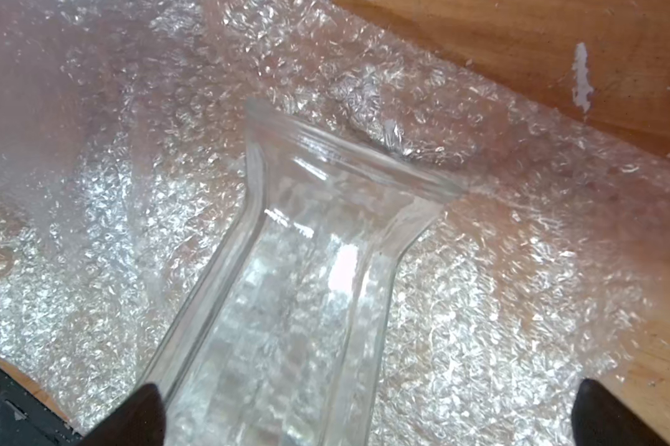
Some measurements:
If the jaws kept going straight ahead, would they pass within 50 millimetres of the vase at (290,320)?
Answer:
No.
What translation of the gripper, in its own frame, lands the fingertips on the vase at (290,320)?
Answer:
Left by 47 millimetres, down by 90 millimetres, forward by 113 millimetres.
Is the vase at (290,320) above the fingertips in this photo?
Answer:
Yes.
